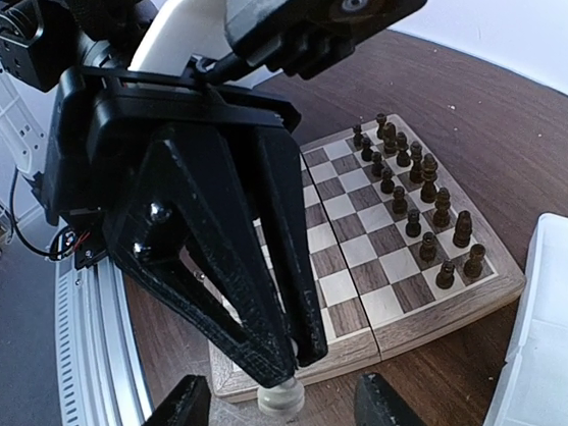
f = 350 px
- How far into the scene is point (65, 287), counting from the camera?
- 44.1 cm or so.
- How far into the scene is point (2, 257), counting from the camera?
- 56.4 cm or so.
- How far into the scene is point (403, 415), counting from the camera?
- 6.7 cm or so.
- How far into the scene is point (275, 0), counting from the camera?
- 7.0 cm or so.
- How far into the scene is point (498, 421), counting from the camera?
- 17.1 cm or so.
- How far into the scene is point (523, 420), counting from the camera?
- 18.8 cm or so.
